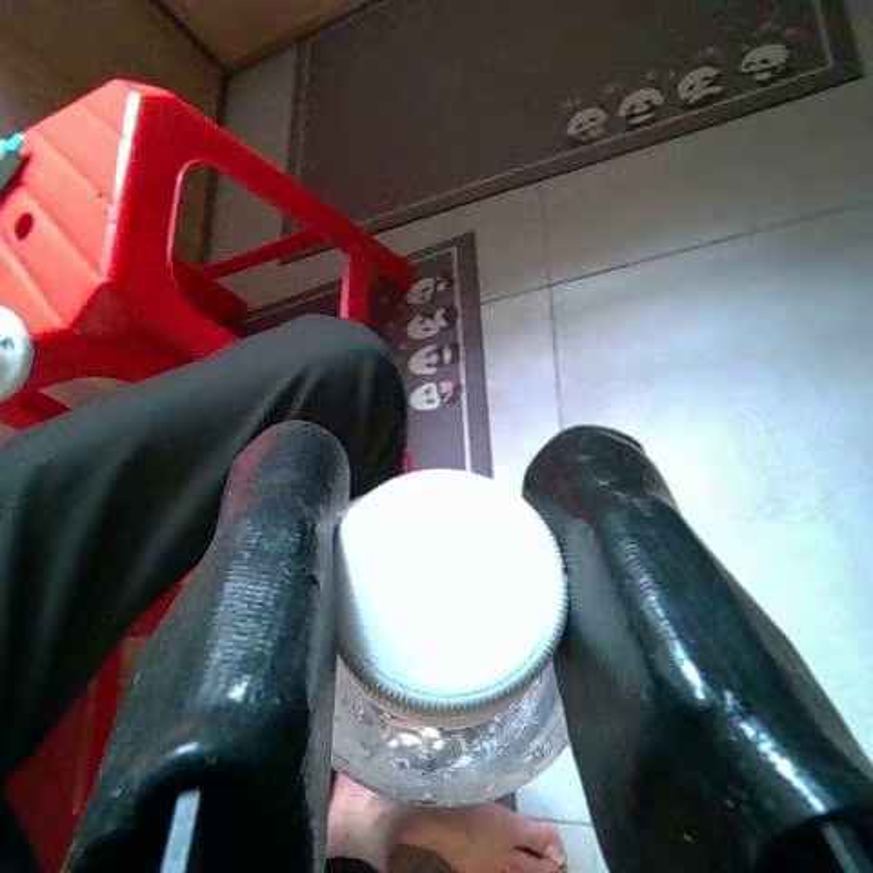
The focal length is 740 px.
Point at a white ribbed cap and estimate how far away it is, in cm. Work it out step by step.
Location: (453, 590)
Edges: (452, 471), (452, 722)
Span in pixels = 722 - 471 = 251 px
Actual span ≈ 2.9 cm
Distance from the camera = focal length · actual span / span in pixels = 740 · 2.9 / 251 = 8.5 cm
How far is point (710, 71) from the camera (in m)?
0.881
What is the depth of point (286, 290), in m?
1.191
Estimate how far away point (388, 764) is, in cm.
10.6
